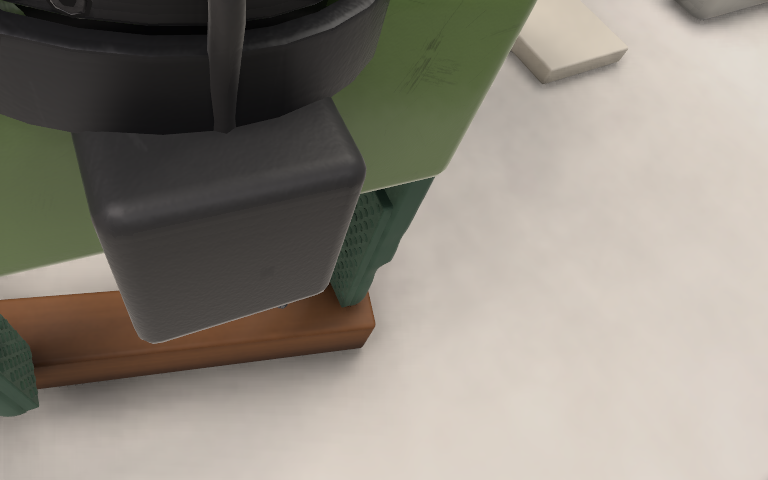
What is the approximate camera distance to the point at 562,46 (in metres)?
0.373

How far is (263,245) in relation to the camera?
2.66 inches

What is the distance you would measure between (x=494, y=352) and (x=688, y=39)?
37.8 centimetres

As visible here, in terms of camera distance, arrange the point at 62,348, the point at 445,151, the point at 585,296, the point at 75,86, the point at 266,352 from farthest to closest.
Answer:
1. the point at 585,296
2. the point at 266,352
3. the point at 62,348
4. the point at 445,151
5. the point at 75,86

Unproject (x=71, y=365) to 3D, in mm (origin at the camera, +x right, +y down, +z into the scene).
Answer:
(-106, 43, 176)

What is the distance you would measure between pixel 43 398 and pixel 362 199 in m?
0.140

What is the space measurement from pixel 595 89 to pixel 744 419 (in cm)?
23.4

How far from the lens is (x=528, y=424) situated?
0.231 metres

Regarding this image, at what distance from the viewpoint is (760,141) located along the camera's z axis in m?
0.399

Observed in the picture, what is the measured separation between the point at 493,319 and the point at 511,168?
104mm

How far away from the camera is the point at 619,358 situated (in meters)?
0.261

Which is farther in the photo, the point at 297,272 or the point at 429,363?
the point at 429,363

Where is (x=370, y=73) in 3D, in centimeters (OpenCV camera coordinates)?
(-0.2, -2.6, 8.0)

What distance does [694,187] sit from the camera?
1.144 ft

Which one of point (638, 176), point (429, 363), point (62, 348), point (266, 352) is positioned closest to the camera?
point (62, 348)

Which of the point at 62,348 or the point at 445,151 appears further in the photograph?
the point at 62,348

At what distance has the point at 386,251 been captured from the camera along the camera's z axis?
0.576 feet

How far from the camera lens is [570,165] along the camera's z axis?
329 mm

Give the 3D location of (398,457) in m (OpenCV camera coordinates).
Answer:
(0.006, 0.088, 0.209)

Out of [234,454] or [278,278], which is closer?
[278,278]

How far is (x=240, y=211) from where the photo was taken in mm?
59

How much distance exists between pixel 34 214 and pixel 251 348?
5.21 inches
